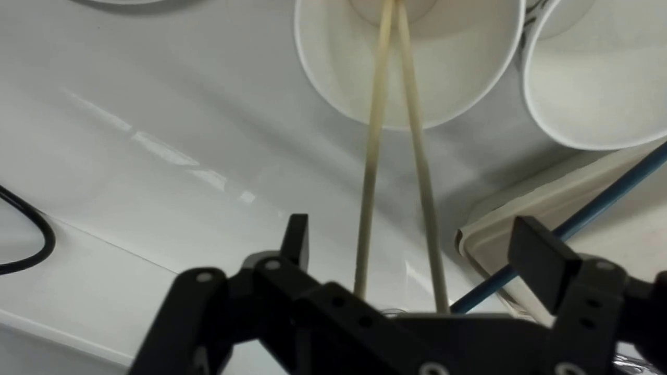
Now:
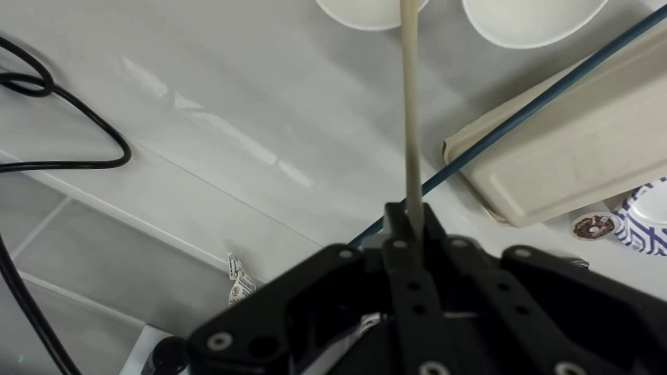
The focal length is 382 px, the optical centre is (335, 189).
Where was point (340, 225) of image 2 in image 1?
hidden
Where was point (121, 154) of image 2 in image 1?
[42, 242]
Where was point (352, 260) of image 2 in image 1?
on the gripper
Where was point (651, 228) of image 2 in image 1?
out of view
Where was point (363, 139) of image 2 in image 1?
[354, 217]
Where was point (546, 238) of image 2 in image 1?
hidden
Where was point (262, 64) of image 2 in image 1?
[226, 133]
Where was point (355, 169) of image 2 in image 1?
[343, 248]
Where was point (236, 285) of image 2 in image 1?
out of view
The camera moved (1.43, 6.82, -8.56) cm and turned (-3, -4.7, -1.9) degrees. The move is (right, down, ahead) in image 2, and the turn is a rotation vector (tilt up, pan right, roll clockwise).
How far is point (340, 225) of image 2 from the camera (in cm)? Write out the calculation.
Match in image 1: hidden, so can't triangulate
Depth by eye ≈ 56.5 cm
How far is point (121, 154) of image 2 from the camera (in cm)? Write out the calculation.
Match in image 1: (42, 242)
Lens distortion: small
With the camera's turn undone = (42, 242) rotated by (3, 4.7, 1.9) degrees = (89, 211)
Disparity in y = 211 - 154 = 57 px
Pixels from centre = 211 - 189 = 22 px
Depth = (focal length · move down - pixels from centre · move ahead) / disparity = (382 · 6.82 - 22 · (-8.56)) / 57 = (2605.24 - (-188.32)) / 57 = 2793.56 / 57 = 49.0 cm
